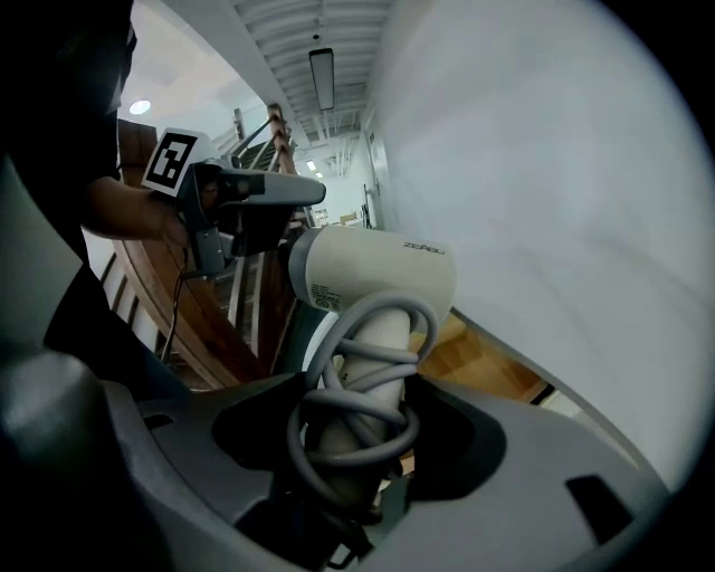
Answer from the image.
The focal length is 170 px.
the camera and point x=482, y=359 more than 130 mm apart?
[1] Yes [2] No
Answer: [1] Yes
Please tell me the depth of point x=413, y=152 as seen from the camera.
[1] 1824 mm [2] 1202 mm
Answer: [2] 1202 mm
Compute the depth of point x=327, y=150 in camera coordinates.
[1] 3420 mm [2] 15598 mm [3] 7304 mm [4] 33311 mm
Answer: [1] 3420 mm
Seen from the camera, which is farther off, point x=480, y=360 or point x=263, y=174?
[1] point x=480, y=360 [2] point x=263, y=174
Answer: [1] point x=480, y=360
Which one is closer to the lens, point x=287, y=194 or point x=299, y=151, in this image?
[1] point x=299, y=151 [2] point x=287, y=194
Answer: [2] point x=287, y=194
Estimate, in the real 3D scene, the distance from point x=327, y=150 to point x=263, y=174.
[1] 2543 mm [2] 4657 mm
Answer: [2] 4657 mm
